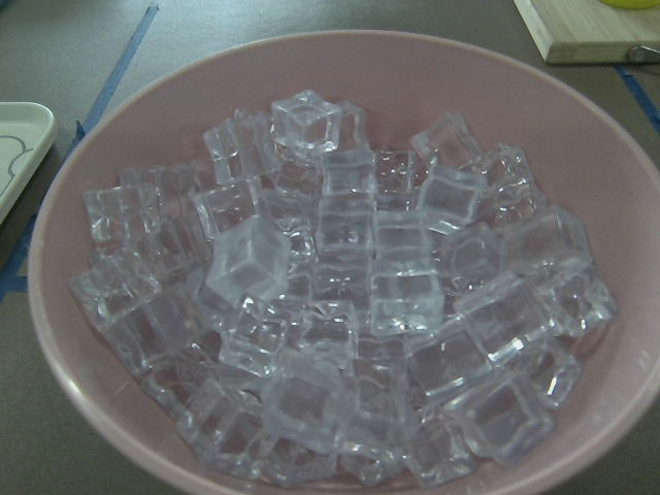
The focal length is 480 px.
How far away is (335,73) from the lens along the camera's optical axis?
0.227 metres

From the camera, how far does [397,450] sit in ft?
0.497

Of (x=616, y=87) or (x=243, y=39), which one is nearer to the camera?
(x=616, y=87)

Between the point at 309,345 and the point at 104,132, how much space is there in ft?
0.370

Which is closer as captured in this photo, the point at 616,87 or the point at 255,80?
the point at 255,80

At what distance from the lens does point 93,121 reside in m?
0.347

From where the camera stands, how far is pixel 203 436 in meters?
0.151

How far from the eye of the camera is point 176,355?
16.4 cm

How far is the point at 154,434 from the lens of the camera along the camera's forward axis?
128 millimetres

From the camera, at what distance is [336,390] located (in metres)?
0.154

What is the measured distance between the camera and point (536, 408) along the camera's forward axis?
14.7cm

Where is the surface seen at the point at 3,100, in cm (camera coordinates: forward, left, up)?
(36.6, 25.1, 11.5)

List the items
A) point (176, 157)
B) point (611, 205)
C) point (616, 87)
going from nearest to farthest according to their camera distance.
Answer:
point (611, 205)
point (176, 157)
point (616, 87)

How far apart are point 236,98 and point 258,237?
0.274ft

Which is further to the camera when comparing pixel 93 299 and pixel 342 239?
pixel 342 239

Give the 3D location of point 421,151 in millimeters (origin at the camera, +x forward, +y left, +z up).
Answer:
(226, -43, 47)

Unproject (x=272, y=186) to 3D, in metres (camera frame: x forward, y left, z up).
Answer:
(0.217, 0.026, 0.029)

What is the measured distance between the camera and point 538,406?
0.482 feet

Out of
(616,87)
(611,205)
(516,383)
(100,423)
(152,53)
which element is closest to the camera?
(100,423)

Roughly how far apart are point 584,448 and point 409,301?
3.00 inches

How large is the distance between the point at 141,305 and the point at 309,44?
0.139m

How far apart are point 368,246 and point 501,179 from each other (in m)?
0.067

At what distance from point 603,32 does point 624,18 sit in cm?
3.3
